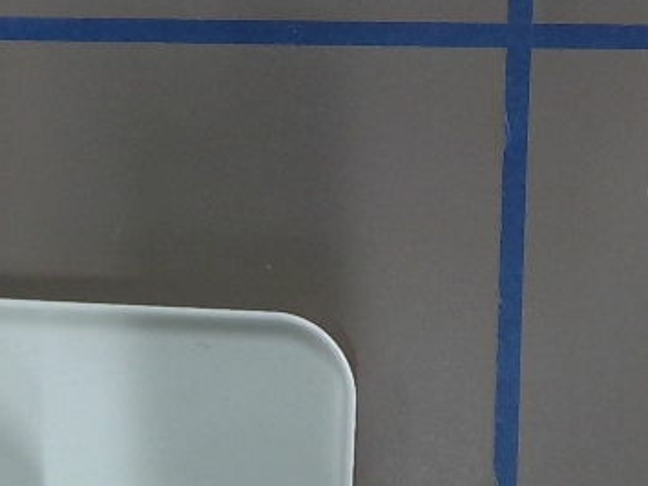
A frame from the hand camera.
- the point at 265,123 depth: 13.9 inches
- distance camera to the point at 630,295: 13.6 inches
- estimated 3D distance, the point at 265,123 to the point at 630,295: 6.6 inches
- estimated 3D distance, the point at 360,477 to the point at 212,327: 3.5 inches
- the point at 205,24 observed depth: 13.8 inches
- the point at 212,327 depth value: 14.2 inches
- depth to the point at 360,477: 14.4 inches
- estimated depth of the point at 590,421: 13.9 inches
